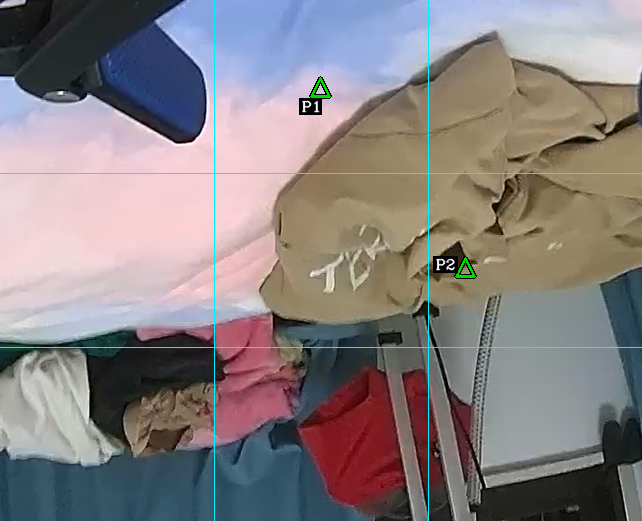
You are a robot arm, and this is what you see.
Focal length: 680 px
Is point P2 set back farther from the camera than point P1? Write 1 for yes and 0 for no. 1
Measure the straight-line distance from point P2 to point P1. 22.2 centimeters
